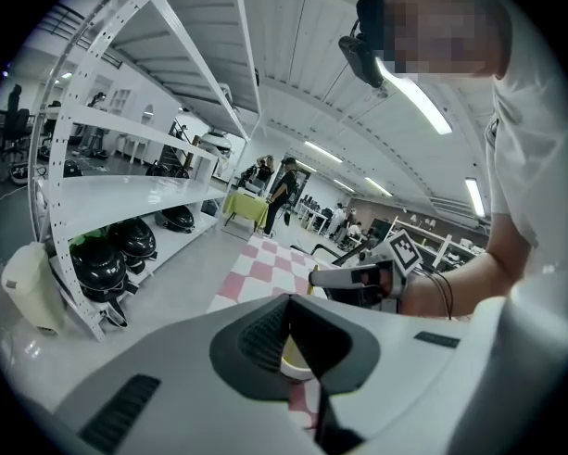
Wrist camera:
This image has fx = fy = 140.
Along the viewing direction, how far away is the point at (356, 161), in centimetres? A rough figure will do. 398 cm
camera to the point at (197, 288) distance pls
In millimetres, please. 978 mm
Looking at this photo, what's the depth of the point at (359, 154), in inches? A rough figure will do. 135 in
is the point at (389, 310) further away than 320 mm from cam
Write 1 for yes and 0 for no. 0
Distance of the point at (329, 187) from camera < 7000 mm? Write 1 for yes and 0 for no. 1
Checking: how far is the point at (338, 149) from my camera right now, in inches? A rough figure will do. 150 in
